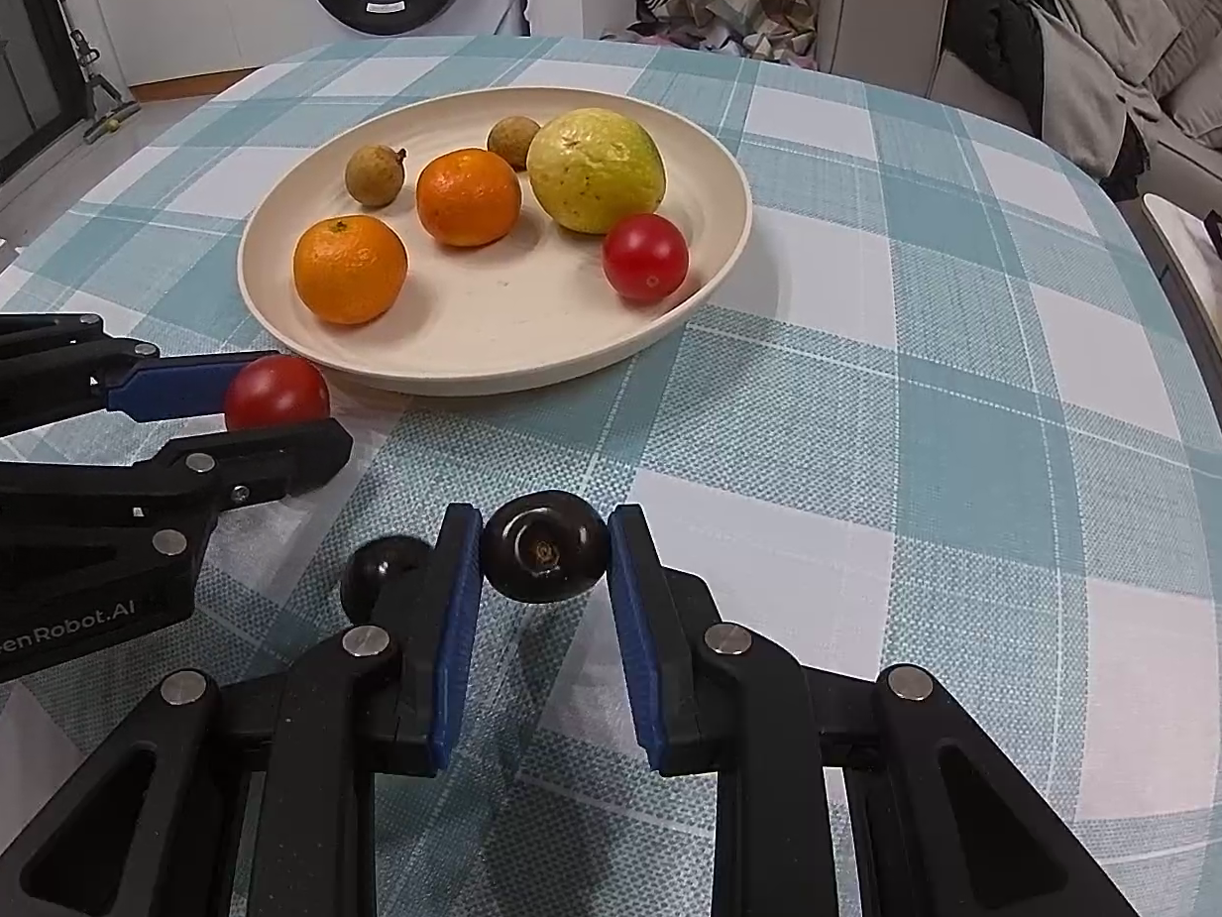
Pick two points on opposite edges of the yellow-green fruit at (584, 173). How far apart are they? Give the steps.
Real span ≈ 4.9 cm
Edge pixels: (535, 195), (654, 142)
Apparent span = √((654 - 535)² + (195 - 142)²) = 130 px
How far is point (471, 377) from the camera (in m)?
0.161
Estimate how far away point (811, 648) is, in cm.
12.8
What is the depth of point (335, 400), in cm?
19.4
